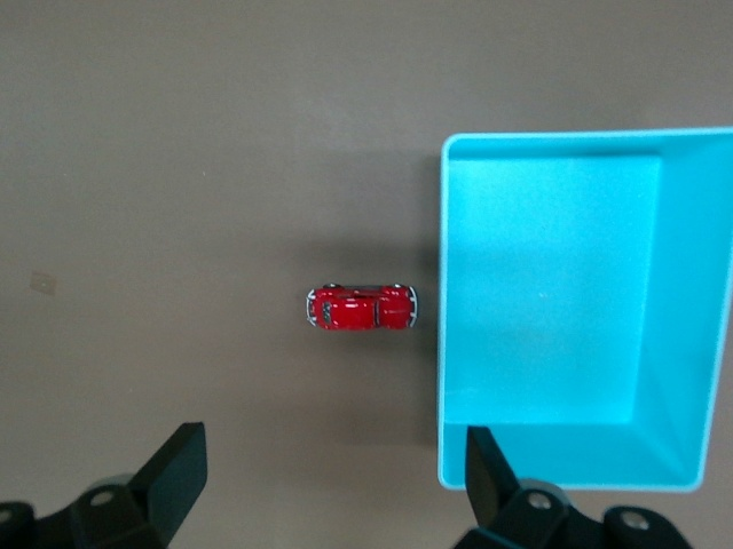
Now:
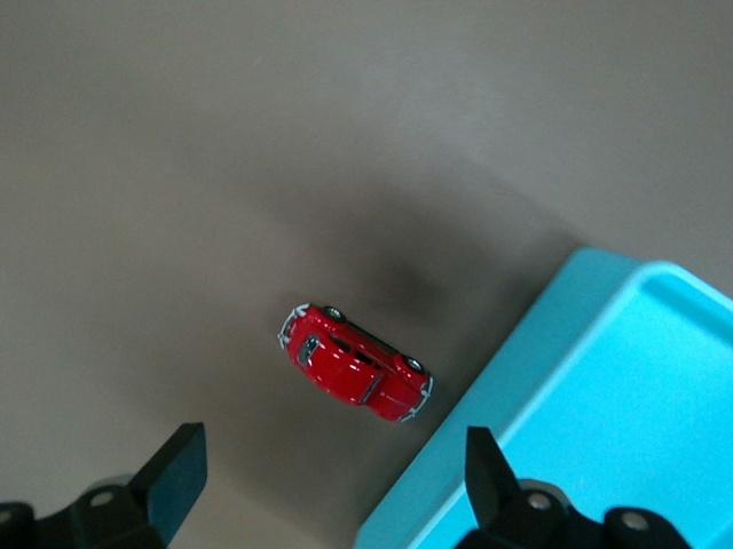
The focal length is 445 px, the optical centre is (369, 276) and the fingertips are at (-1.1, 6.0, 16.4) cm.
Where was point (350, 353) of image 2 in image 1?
[351, 298]
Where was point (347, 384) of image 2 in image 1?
[363, 319]
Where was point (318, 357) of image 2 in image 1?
[336, 313]
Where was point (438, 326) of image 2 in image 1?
[395, 260]
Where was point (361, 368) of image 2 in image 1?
[363, 303]
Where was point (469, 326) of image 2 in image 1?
[411, 245]
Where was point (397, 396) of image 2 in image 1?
[395, 307]
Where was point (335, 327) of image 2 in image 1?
[335, 291]
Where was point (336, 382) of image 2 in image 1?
[357, 322]
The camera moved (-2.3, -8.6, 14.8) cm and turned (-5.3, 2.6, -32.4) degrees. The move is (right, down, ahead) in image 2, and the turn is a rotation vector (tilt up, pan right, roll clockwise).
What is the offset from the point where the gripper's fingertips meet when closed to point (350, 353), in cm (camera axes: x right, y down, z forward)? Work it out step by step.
Match in image 1: (351, 298)
Lens distortion: small
With the camera's turn undone = (351, 298) rotated by (5.3, -2.6, 32.4) degrees = (334, 240)
Parallax in y = 240 - 353 = -113 px
Pixels from centre = 240 - 276 = -36 px
Depth = (focal length × move down - pixels from centre × move ahead) / parallax = (445 × (-8.6) - (-36) × 14.8) / (-113) = (-3827 - (-532.8)) / (-113) = -3294.2 / (-113) = 29.2 cm
Right of the camera = (x - centre x) × depth / focal length = (350 - 369) × 29.2 / 445 = -1.2 cm
Down from the camera = (y - centre y) × depth / focal length = (353 - 276) × 29.2 / 445 = 5.1 cm
Offset = (right, down, depth) - fingertips = (-1.2, 5.1, 29.2) - (-1.1, 6.0, 16.4) = (-0.1, -0.9, 12.8) cm
Would the fingertips close on that exact spot? no
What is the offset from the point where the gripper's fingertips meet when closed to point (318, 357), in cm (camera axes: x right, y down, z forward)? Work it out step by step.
Match in image 1: (336, 313)
Lens distortion: small
With the camera's turn undone = (336, 313) rotated by (5.3, -2.6, 32.4) degrees = (313, 245)
Parallax in y = 245 - 357 = -112 px
Pixels from centre = 245 - 276 = -31 px
Depth = (focal length × move down - pixels from centre × move ahead) / parallax = (445 × (-8.6) - (-31) × 14.8) / (-112) = (-3827 - (-458.8)) / (-112) = -3368.2 / (-112) = 30.1 cm
Right of the camera = (x - centre x) × depth / focal length = (318 - 369) × 30.1 / 445 = -3.4 cm
Down from the camera = (y - centre y) × depth / focal length = (357 - 276) × 30.1 / 445 = 5.5 cm
Offset = (right, down, depth) - fingertips = (-3.4, 5.5, 30.1) - (-1.1, 6.0, 16.4) = (-2.3, -0.5, 13.7) cm
Would the fingertips close on that exact spot? no
